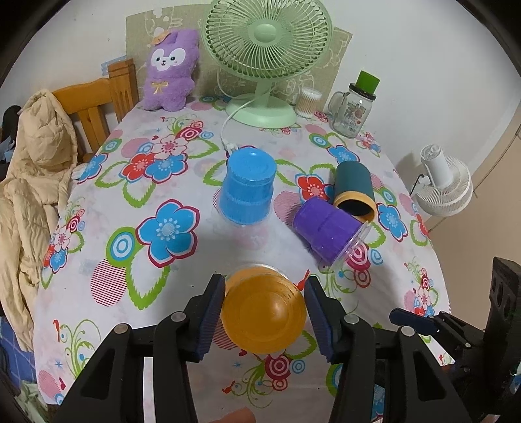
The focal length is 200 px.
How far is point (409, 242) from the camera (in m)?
0.301
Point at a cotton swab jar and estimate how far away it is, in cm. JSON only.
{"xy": [309, 102], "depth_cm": 43.6}
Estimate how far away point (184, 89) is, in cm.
36.3
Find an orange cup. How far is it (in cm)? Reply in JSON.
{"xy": [264, 312], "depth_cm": 11.1}
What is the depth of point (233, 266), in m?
0.227
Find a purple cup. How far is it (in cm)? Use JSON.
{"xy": [329, 231], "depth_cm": 21.0}
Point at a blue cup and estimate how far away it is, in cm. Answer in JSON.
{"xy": [247, 189], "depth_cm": 20.6}
